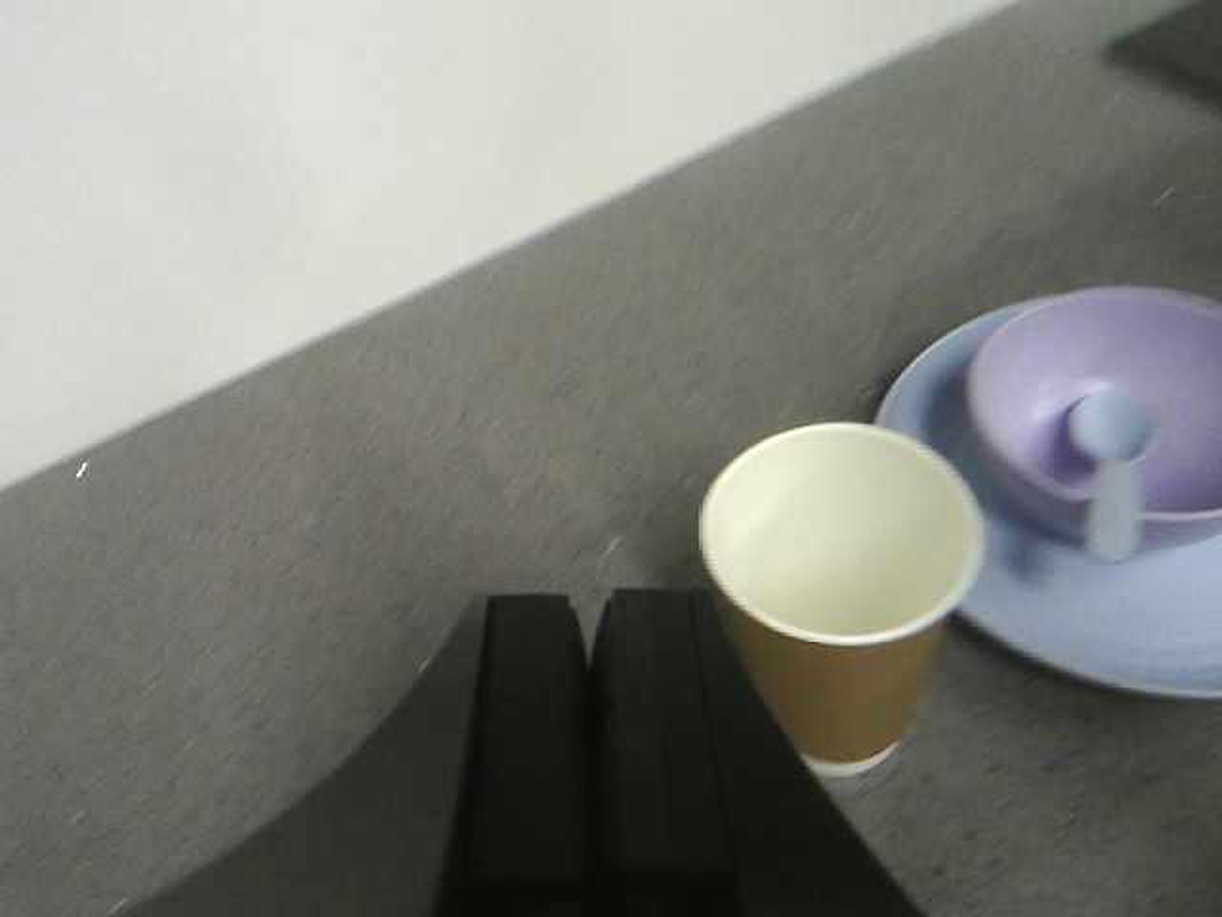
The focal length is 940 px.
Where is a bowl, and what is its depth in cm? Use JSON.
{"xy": [1032, 383], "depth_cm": 47.5}
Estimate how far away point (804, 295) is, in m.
0.591
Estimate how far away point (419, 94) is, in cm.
58.5
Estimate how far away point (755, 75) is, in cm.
69.9
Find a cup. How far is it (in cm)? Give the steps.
Pixel: (841, 575)
Edge pixels: (781, 434), (919, 696)
Size in the image = √((919 - 781)² + (696 - 434)²) = 296 px
True size ≈ 10.5 cm
Distance from the camera = focal length · true size / size in the image = 940 · 10.5 / 296 = 33.3 cm
